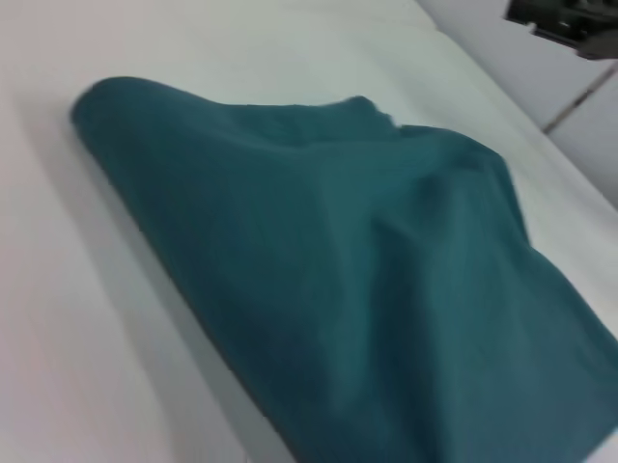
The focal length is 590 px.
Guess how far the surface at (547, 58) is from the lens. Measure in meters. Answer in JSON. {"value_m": 0.733}
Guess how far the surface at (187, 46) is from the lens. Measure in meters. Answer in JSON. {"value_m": 0.364}
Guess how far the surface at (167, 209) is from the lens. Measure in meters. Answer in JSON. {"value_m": 0.239}
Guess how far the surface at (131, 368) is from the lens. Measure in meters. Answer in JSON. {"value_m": 0.201}
